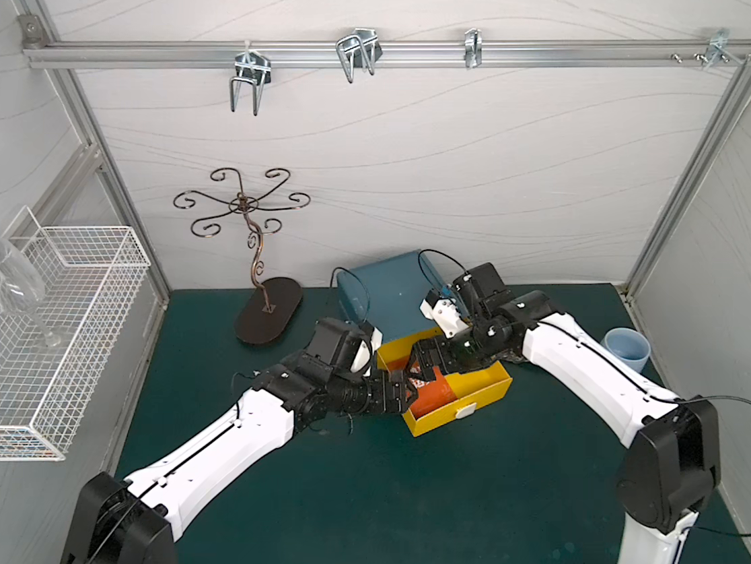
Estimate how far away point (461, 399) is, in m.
0.79
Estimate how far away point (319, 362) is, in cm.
63.7
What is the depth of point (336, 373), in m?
0.65
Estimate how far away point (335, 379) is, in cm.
67.5
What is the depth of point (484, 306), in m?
0.69
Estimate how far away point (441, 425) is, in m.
0.83
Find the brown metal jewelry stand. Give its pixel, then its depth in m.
(271, 304), 1.170 m
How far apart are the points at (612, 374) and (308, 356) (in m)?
0.37
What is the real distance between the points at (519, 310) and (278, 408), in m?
0.33
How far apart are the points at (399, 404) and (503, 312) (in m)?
0.20
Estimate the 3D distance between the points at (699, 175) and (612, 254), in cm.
24.3
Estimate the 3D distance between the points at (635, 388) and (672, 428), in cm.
6.6
